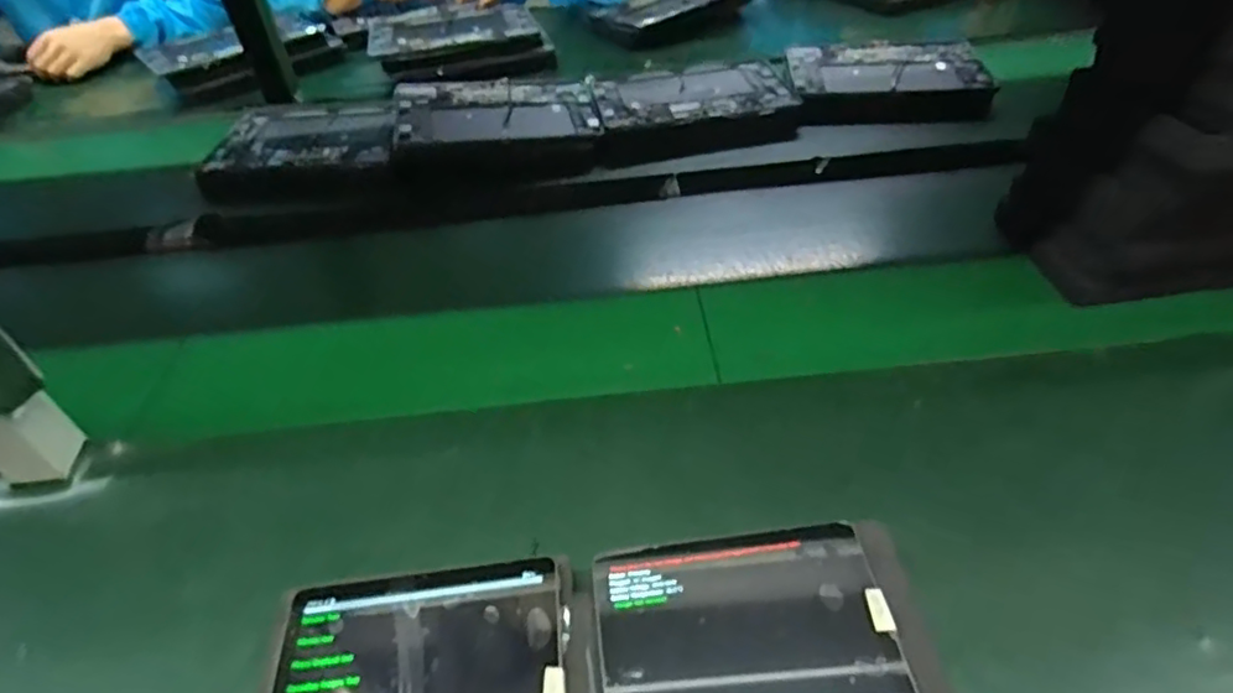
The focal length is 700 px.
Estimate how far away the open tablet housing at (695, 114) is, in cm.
93.6
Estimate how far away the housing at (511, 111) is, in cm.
91.5
